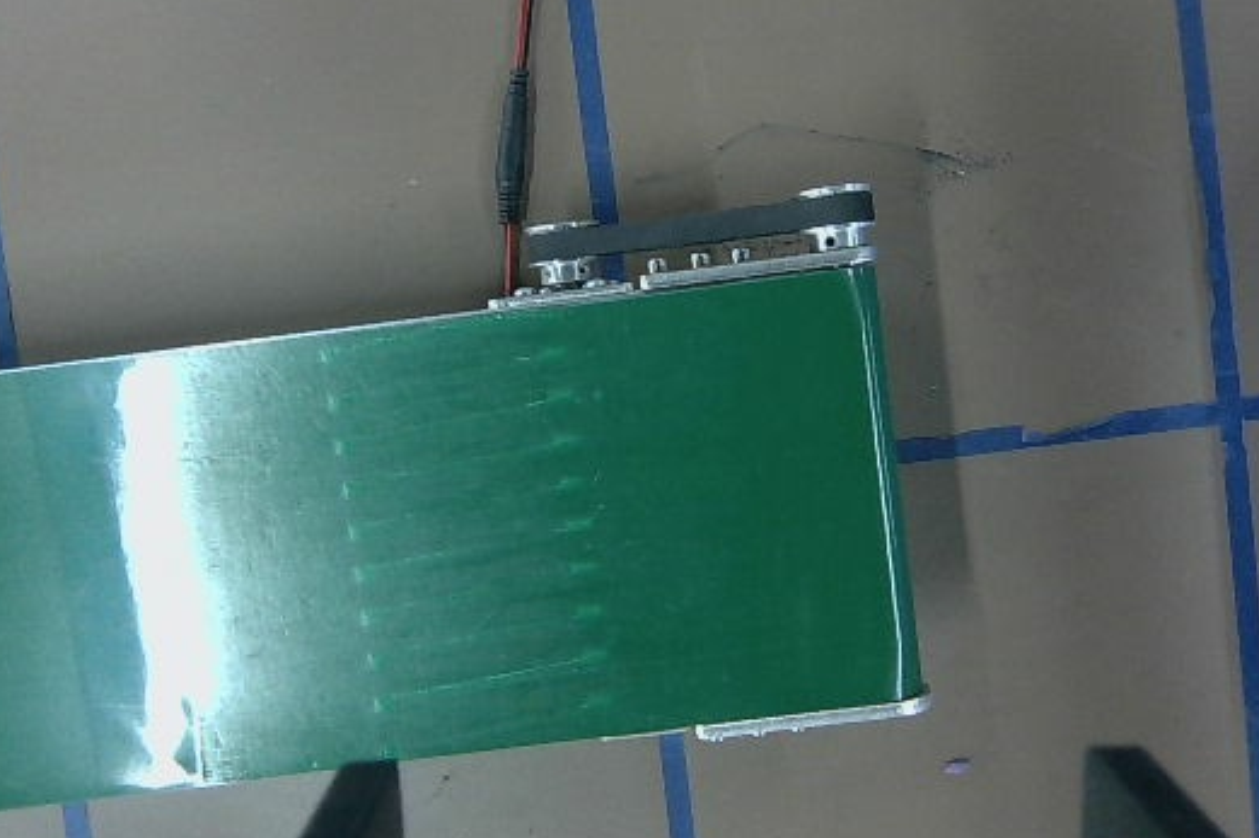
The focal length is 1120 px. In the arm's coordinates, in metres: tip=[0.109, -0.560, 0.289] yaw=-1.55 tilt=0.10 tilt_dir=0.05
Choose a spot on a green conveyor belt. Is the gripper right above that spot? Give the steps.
Green conveyor belt: at (544, 522)
Spot straight below the gripper: (691, 536)
Offset right in the image ~ -0.050 m
Offset up in the image ~ 0.006 m
Image right, in the arm's axes = (cos(yaw), sin(yaw)) = (cos(-1.55), sin(-1.55)) = (0.021, -1.000)
Image up, in the arm's axes = (-sin(yaw), cos(yaw)) = (1.000, 0.021)
Move = offset right * image right + offset up * image up = -0.050 * (0.021, -1.000) + 0.006 * (1.000, 0.021) = (0.005, 0.050) m
New position = tip + move = (0.109, -0.560) + (0.005, 0.050) = (0.114, -0.510) m
Length of the move = sqrt(0.005**2 + 0.050**2) = 0.050 m
Lined up (within 0.02 m)? 0.050 >= 0.02, so no
